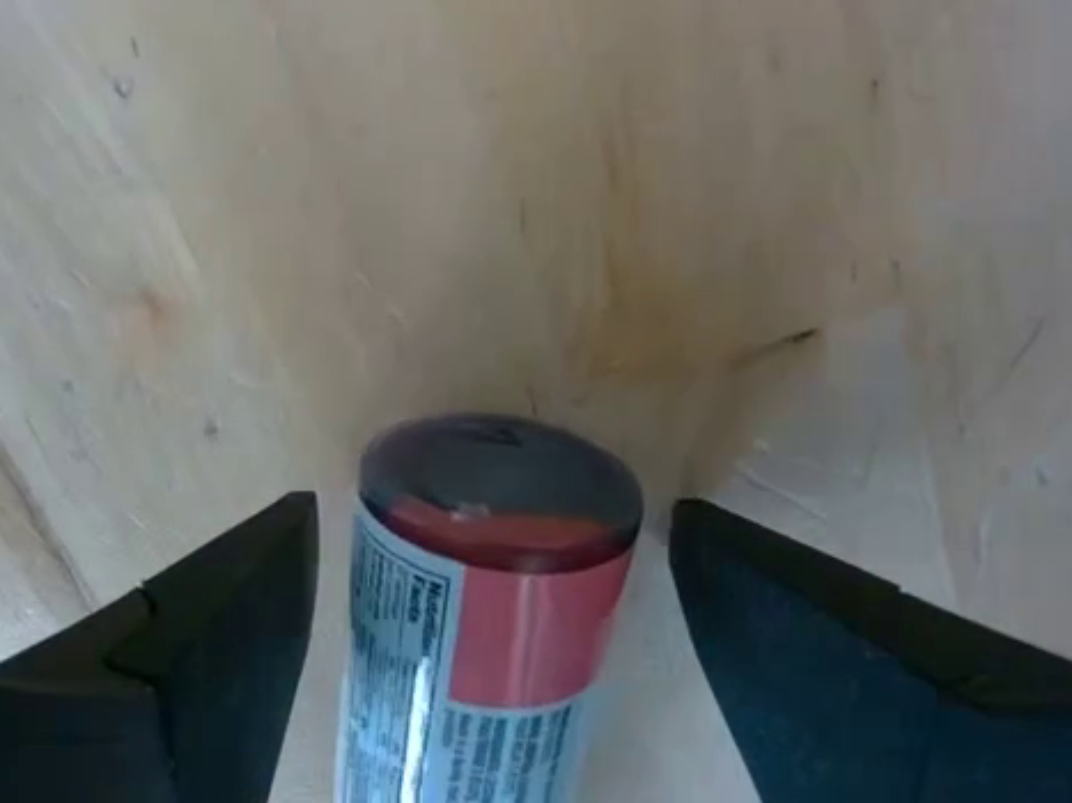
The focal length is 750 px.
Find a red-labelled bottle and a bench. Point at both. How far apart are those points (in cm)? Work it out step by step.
Red-labelled bottle: pixel (480, 609), depth ≈ 8.1 cm
Bench: pixel (653, 184), depth ≈ 9.5 cm
Difference in the image plane ≈ 5.5 cm
Depth difference = 9.5 - 8.1 = 1.4 cm
Straight-line distance = √(difference in the image plane² + depth difference²) = √(5.5² + 1.4²) = 5.7 cm
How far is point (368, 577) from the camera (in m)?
0.088
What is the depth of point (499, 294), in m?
0.102
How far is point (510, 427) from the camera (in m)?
0.100
